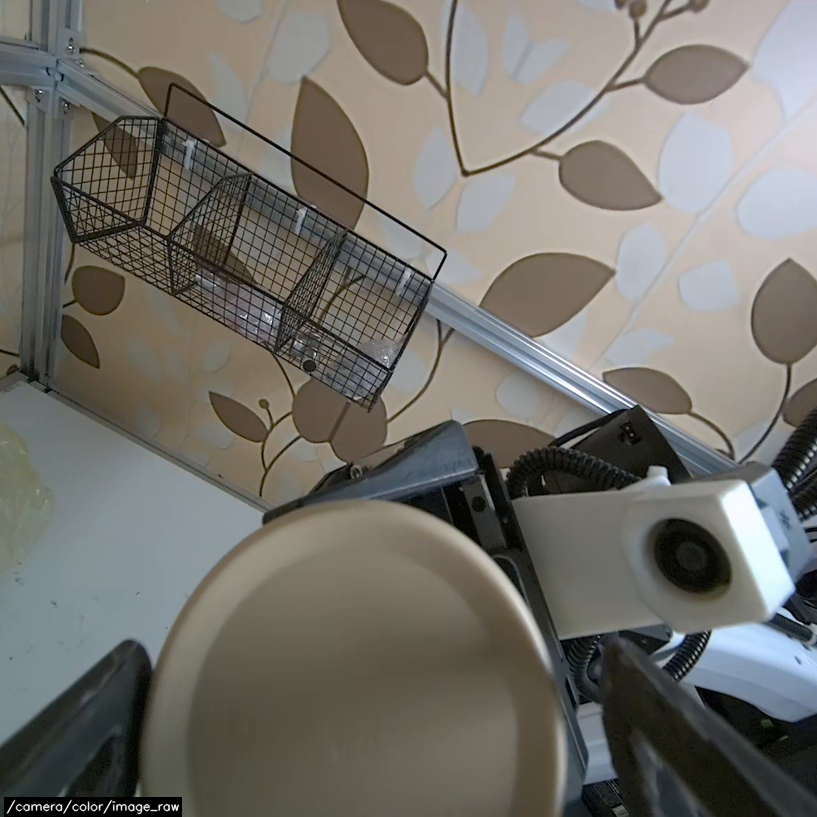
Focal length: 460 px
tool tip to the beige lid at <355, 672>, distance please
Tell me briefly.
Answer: 11 mm, roughly.
